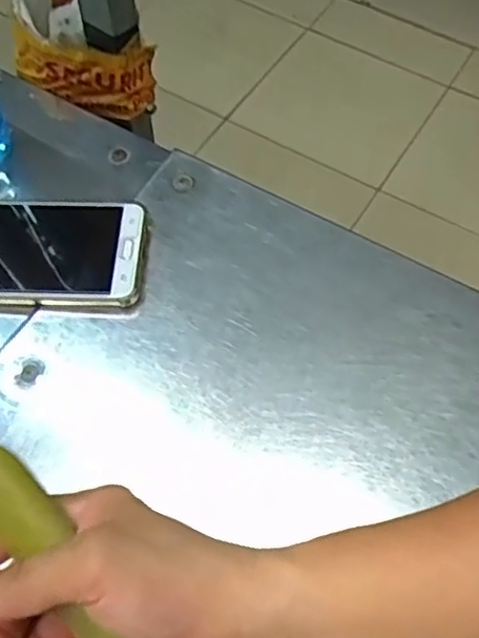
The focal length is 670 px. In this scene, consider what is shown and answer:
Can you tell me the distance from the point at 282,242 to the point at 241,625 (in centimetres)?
25.4

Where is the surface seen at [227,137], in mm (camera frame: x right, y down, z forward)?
(-27, -413, 1542)

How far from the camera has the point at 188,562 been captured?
10.45 inches

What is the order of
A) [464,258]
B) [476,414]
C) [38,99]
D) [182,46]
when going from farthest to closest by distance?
1. [182,46]
2. [464,258]
3. [38,99]
4. [476,414]

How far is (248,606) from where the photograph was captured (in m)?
0.263

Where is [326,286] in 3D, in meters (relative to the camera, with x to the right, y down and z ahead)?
(0.055, -0.021, 0.426)

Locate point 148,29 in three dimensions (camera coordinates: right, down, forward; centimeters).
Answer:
(-20.6, -65.5, 155.8)

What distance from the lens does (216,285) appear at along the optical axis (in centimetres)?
42.9

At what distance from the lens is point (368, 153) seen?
153.5 cm

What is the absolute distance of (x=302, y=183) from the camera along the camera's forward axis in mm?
1508

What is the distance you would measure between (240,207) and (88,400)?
0.166m

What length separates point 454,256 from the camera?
142.0 centimetres

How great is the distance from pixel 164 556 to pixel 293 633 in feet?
0.202

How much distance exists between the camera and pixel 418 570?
0.883ft

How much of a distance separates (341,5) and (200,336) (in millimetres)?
1587

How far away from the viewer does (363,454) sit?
0.377 meters

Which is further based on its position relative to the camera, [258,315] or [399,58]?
[399,58]

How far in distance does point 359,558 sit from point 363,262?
212 mm

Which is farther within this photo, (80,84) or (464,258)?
(464,258)

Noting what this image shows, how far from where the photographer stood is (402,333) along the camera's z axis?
0.410m

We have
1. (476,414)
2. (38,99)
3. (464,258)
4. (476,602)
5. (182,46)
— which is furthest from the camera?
(182,46)

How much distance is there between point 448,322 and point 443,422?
6.6 centimetres

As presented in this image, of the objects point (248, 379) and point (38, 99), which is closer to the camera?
point (248, 379)
